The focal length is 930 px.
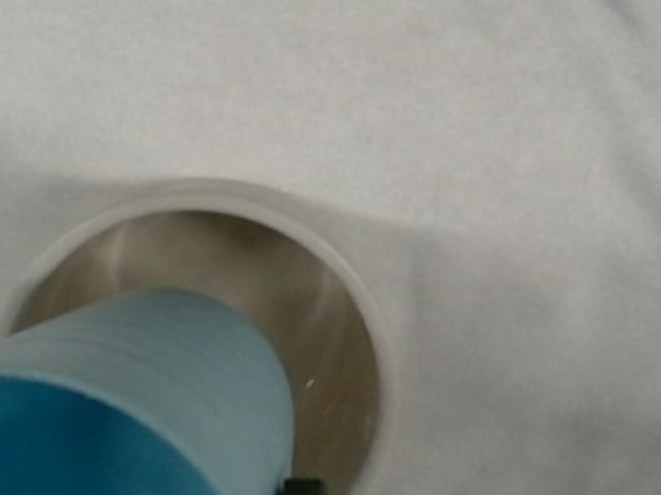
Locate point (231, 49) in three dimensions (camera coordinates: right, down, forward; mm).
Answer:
(-31, -62, 286)

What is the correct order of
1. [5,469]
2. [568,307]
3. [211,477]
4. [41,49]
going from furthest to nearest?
[568,307], [41,49], [5,469], [211,477]

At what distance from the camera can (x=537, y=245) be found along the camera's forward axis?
11.84 inches

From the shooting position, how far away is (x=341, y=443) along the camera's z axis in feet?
1.003

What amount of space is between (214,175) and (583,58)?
0.123 m

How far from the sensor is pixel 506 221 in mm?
299

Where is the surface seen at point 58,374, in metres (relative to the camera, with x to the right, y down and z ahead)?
(-0.042, 0.019, 0.143)

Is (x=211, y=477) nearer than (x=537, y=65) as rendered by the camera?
Yes

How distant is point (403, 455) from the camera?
30.9cm

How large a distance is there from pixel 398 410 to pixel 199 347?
130mm

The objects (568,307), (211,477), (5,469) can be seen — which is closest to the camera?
(211,477)

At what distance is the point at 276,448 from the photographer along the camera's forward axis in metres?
0.174

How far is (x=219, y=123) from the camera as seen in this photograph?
0.949 ft

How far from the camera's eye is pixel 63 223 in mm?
292

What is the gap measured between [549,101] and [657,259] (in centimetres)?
6.3

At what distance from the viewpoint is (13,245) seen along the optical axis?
0.957ft

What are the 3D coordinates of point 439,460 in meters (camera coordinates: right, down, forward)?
(0.036, 0.070, 0.310)

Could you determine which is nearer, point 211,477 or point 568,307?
point 211,477

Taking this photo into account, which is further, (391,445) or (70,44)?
(391,445)

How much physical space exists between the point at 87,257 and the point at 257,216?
5.5 centimetres

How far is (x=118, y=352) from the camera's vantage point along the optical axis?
0.524 feet

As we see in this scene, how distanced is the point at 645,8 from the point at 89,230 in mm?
189
